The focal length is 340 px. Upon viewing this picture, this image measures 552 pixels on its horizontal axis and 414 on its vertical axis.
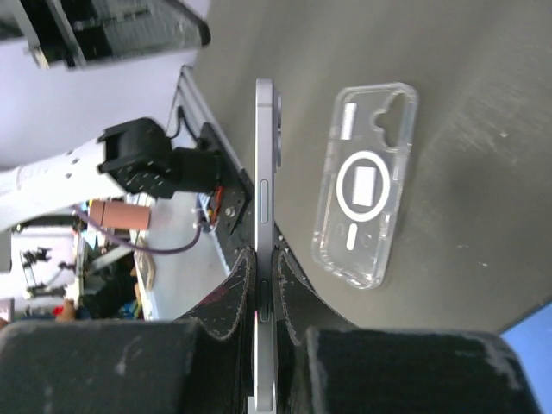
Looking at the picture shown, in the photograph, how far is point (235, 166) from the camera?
18.06 inches

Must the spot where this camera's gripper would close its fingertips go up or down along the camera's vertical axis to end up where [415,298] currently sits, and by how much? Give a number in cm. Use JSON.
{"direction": "down", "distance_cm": 4.0}

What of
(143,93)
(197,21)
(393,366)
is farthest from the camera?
(143,93)

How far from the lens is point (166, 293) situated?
2.322 feet

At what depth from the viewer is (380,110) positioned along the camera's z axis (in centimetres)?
25.6

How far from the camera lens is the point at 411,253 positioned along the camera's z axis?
0.230 m

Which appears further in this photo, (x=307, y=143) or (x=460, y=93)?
(x=307, y=143)

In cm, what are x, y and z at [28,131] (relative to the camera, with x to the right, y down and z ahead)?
(-47.1, -15.0, 63.7)

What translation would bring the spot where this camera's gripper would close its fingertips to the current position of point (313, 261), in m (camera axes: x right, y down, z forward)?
(0.039, 0.028, 0.169)

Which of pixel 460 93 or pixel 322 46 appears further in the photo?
pixel 322 46

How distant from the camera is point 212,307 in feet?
0.273

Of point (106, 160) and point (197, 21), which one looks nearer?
point (197, 21)

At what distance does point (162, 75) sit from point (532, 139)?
668mm

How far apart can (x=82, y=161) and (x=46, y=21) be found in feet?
0.729

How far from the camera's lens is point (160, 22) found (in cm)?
19.7

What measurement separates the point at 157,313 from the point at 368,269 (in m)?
0.636

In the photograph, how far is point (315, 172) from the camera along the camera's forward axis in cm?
32.0

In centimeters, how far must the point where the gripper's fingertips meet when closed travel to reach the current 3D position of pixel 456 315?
13.2

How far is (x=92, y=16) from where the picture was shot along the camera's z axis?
0.204 metres

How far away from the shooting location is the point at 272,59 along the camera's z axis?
1.280ft

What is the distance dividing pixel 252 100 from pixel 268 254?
340mm

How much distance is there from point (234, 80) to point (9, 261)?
66.1 centimetres

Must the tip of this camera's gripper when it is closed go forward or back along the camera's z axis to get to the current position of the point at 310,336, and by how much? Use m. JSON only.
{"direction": "back", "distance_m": 0.116}

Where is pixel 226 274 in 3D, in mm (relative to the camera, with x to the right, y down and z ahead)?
(-68, 89, 467)

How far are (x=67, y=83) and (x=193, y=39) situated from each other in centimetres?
55.0

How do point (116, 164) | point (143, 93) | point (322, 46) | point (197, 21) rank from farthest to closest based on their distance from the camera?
point (143, 93) → point (116, 164) → point (322, 46) → point (197, 21)

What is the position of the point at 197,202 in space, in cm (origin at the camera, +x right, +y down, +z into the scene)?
(-13.1, -1.3, 56.8)
